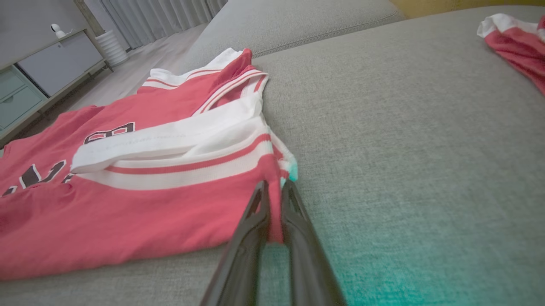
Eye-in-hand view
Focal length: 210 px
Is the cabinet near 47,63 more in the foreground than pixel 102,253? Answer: No
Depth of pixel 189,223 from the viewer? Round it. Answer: 11 cm
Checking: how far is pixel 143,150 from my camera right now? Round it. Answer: 13 cm
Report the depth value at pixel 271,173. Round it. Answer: 10 cm
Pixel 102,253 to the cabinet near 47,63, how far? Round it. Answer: 265 cm
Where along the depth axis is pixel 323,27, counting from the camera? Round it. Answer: 43 cm
